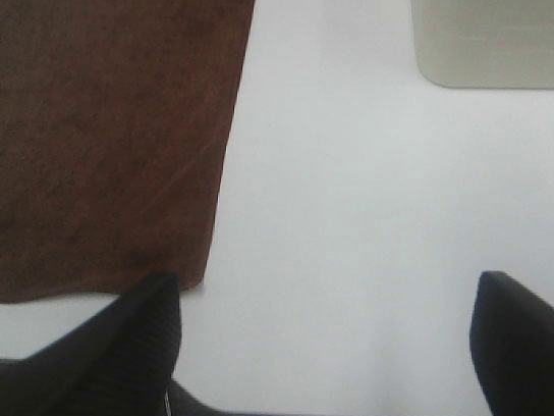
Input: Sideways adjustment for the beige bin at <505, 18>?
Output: 14.0 cm to the right.
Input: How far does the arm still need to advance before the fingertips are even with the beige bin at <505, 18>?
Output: 29.4 cm.
